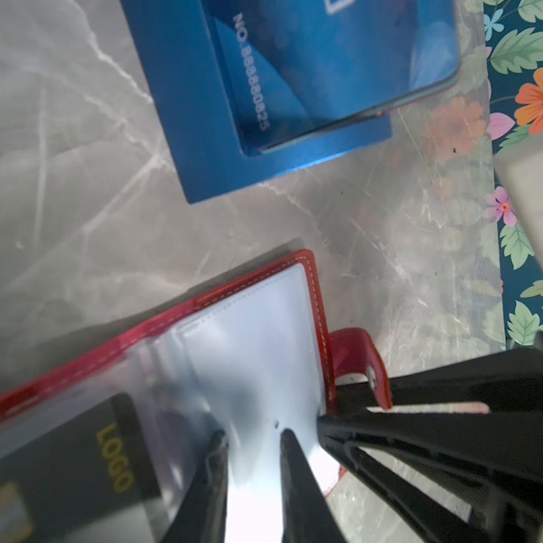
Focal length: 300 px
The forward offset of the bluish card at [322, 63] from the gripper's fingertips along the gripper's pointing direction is 2.7 cm.
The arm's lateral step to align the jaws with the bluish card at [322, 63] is 1.5 cm right.
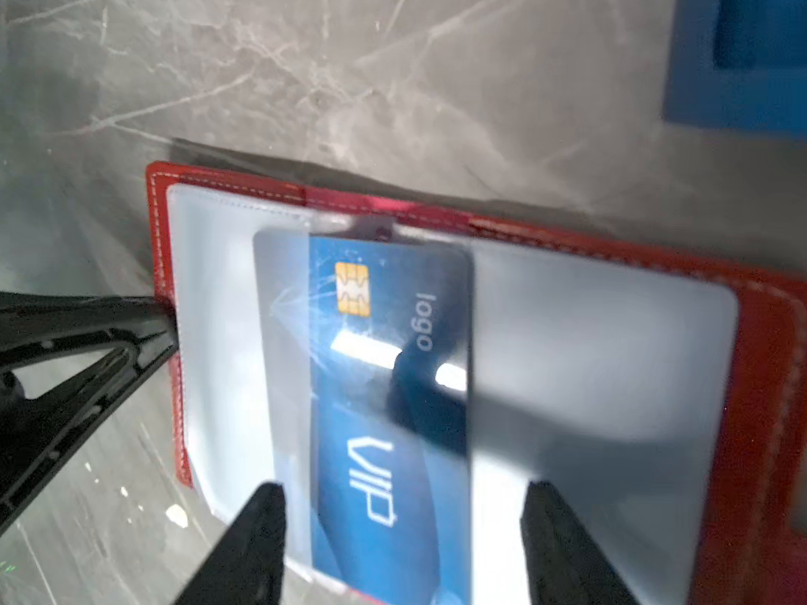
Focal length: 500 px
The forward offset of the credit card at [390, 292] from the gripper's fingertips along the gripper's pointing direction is 3.2 cm.
